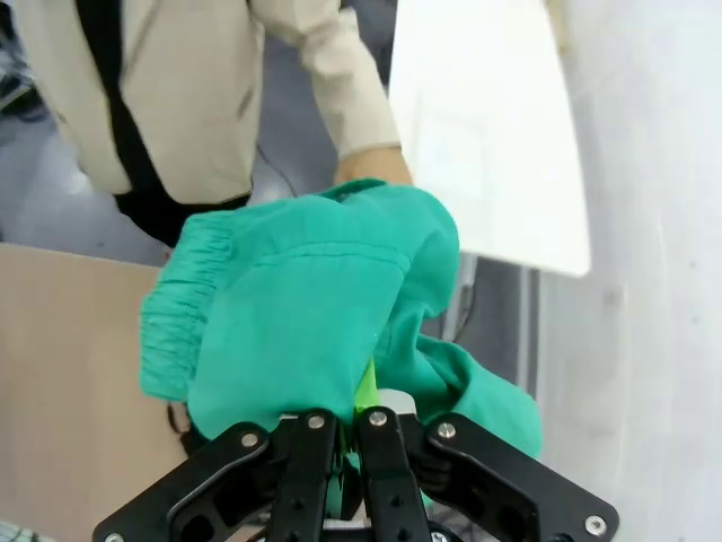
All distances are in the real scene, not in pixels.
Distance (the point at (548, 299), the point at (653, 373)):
28.5 in
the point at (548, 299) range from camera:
71.5 in
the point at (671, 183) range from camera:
45.2 in
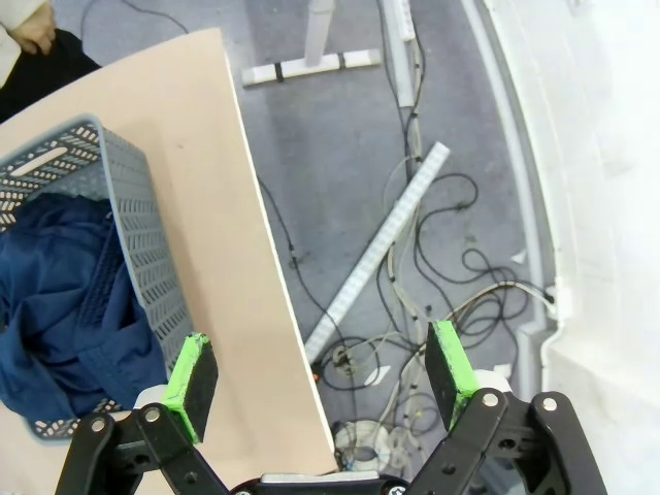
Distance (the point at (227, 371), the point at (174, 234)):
6.9 in
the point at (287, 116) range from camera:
49.9 in
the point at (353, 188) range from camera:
51.8 in
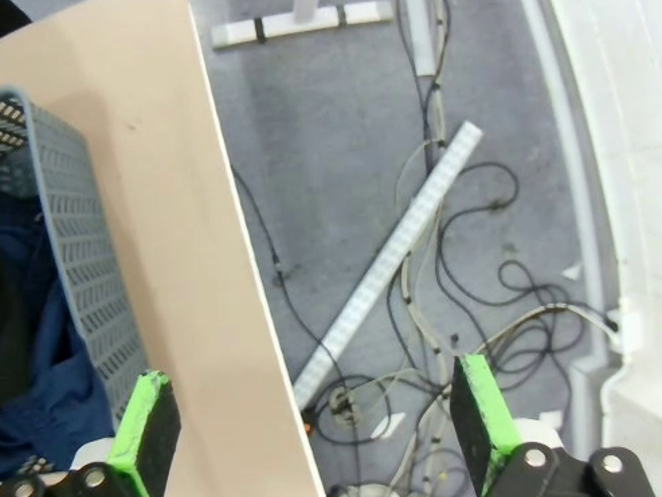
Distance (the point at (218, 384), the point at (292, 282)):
35.2 in
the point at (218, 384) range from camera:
16.8 in
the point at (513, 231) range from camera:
54.3 in
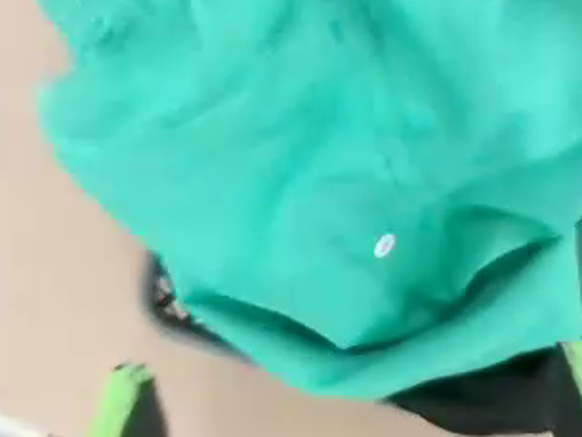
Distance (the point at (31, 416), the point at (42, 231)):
6.2 in
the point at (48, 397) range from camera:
20.7 in
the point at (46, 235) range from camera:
19.5 in
